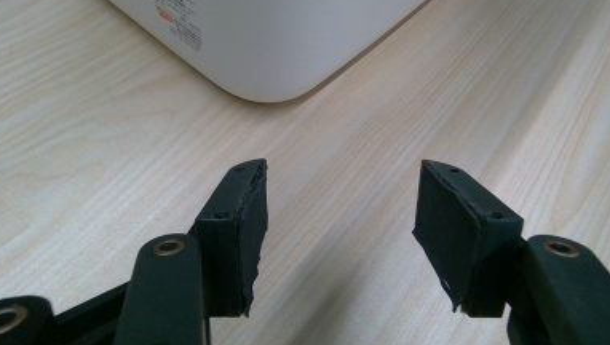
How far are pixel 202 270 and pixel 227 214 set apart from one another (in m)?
0.014

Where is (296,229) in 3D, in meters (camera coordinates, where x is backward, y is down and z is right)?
(-0.138, 0.023, -0.003)

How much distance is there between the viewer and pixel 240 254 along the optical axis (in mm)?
75

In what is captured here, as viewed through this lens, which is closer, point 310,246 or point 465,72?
point 310,246

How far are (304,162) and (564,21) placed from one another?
0.218 meters

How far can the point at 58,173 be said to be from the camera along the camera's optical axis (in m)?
0.141

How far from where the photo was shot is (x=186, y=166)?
0.483 feet

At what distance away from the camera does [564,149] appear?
17.3cm

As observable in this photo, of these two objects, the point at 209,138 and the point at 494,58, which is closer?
the point at 209,138

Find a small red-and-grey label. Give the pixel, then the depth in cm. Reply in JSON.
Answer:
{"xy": [171, 19], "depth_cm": 13.8}

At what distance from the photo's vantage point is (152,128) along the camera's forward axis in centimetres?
15.5

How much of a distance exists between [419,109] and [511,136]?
0.162 feet

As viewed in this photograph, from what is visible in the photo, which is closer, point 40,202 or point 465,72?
point 40,202

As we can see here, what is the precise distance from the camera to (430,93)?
183mm

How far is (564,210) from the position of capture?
15.5 centimetres

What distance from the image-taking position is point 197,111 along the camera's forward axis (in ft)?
0.532

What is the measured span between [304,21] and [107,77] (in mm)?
105

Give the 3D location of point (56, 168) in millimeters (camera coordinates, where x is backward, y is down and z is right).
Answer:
(-142, -2, -101)
